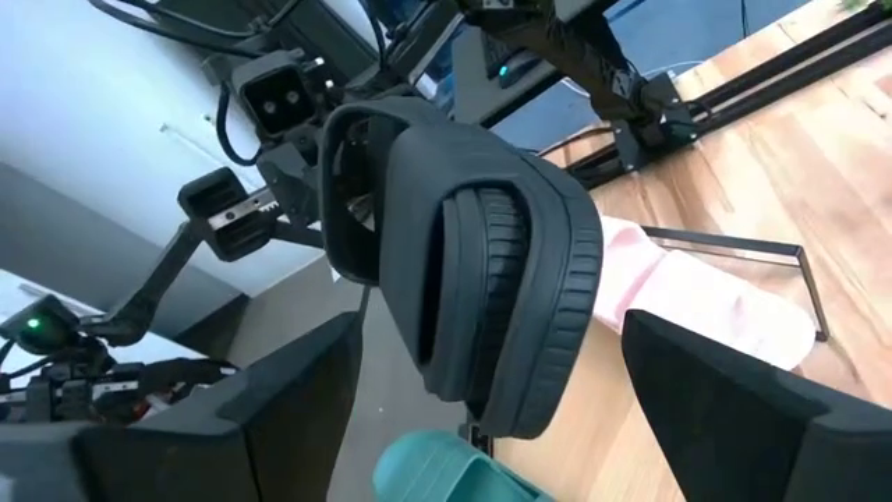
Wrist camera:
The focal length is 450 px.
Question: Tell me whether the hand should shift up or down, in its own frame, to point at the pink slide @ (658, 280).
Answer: Down.

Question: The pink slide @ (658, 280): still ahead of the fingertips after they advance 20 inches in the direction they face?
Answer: Nope.

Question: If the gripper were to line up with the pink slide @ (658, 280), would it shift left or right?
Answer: Right.

